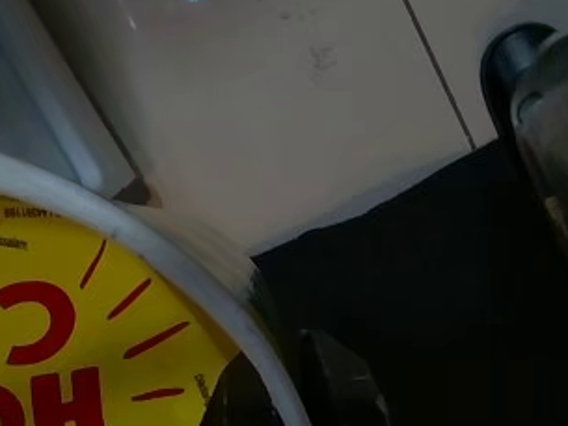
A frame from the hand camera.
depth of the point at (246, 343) Approximately 7.8 centimeters
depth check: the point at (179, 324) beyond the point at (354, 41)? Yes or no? No
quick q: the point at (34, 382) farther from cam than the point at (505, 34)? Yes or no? No
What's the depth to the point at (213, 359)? Approximately 10.2 centimeters
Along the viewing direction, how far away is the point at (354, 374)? Approximately 8.6 centimeters
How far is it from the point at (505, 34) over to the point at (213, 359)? Approximately 53.7 centimeters
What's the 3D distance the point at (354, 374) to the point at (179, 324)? Approximately 2.7 centimeters
